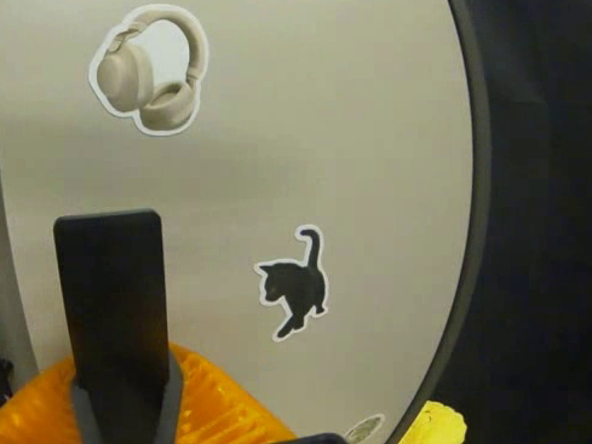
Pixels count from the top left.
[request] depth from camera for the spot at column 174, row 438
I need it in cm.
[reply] I'd say 8.4 cm.
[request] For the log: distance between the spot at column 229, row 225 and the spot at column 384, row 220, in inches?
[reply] They're about 3.0 in apart.
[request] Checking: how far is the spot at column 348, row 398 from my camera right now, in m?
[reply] Looks like 0.218 m.
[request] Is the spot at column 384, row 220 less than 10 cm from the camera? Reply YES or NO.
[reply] NO.
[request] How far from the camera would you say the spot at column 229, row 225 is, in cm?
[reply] Close to 14.9 cm.
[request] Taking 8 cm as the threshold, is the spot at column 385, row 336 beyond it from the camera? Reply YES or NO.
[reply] YES.
